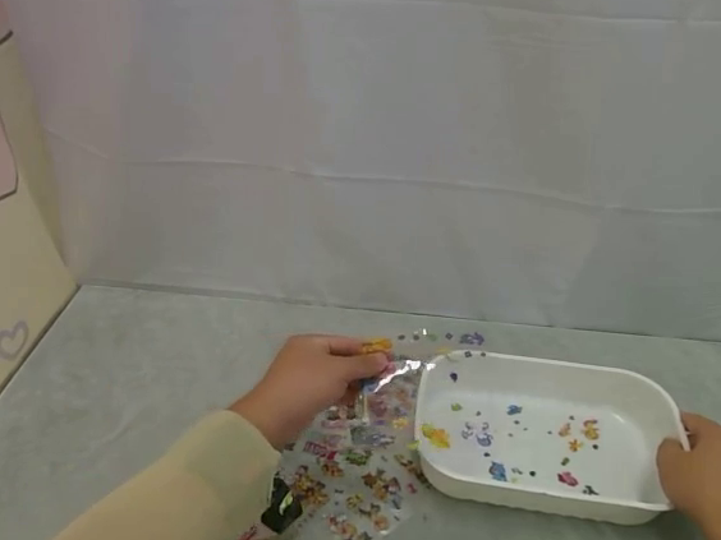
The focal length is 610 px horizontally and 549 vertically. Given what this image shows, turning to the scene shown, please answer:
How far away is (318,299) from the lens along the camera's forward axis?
0.775 metres

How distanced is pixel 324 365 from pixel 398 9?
0.338 metres

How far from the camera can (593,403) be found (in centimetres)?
65.7

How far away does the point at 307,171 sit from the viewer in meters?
0.638

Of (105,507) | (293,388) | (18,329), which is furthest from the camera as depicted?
(18,329)

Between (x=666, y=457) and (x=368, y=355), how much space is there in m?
0.269

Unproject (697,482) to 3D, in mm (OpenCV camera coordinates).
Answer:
(269, 189, 496)

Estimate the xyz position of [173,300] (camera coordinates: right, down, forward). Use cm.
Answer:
(-24.7, 4.4, 79.2)

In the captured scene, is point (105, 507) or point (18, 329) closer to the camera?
point (105, 507)

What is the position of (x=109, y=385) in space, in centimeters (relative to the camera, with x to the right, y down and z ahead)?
(-28.5, 14.6, 68.2)

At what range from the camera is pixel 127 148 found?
2.172 feet

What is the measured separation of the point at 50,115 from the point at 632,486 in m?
0.745

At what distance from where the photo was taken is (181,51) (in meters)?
0.578

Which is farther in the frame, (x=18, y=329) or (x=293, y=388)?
(x=18, y=329)

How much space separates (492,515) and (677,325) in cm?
34.3

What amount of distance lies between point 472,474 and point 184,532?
305 millimetres

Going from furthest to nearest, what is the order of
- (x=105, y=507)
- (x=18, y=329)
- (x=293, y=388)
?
(x=18, y=329) > (x=293, y=388) > (x=105, y=507)

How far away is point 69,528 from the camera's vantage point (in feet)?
1.202

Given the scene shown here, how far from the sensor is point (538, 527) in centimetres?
55.4

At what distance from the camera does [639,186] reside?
600 mm

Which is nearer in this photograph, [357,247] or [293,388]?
[293,388]

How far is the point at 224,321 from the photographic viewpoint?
756 mm

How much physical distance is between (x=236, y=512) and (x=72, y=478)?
264 mm
